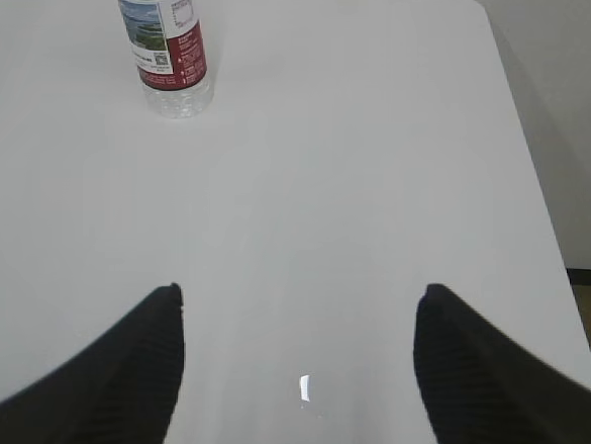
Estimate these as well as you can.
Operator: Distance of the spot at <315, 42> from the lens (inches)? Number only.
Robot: 21.6
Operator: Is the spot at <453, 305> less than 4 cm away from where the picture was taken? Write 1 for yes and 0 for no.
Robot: 0
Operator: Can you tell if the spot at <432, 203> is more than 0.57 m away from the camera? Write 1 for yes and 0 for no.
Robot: 0
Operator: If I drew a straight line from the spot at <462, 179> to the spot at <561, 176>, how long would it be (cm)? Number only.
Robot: 52.7
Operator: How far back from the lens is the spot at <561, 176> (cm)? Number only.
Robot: 85.4
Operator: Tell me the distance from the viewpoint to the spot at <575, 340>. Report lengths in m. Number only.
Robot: 0.348
